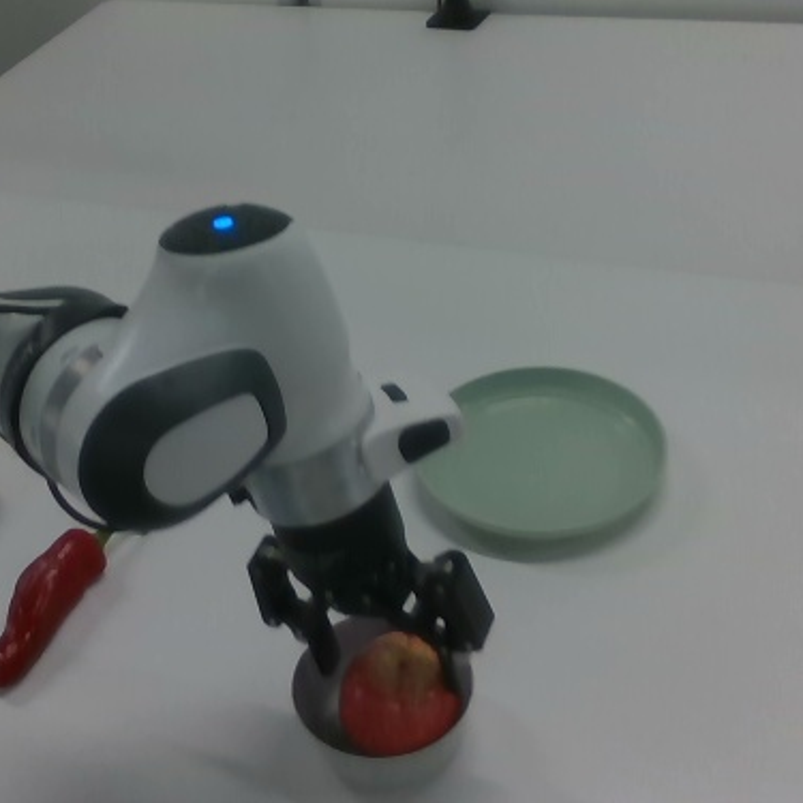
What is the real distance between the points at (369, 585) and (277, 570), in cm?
6.8
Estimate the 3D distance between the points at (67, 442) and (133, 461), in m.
0.037
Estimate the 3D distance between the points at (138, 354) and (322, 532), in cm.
17.0
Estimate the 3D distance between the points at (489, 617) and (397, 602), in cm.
5.6
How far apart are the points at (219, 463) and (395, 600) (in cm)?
19.5
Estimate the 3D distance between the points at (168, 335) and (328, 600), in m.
0.241
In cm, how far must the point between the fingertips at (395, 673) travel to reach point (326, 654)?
4.6
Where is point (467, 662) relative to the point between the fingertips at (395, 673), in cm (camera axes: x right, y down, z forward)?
4.1, -1.9, -4.2
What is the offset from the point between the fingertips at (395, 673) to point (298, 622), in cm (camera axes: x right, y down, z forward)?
-6.2, -3.6, -1.0
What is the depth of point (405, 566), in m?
0.766
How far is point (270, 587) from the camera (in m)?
0.819
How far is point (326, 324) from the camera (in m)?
0.676
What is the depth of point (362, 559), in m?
0.742
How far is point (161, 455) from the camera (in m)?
0.623
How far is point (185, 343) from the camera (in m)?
0.638
